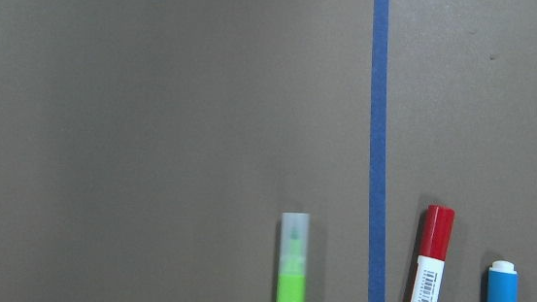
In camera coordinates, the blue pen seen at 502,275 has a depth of 26 centimetres.
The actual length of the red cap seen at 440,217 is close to 3 centimetres.
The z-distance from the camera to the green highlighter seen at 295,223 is 27 centimetres.
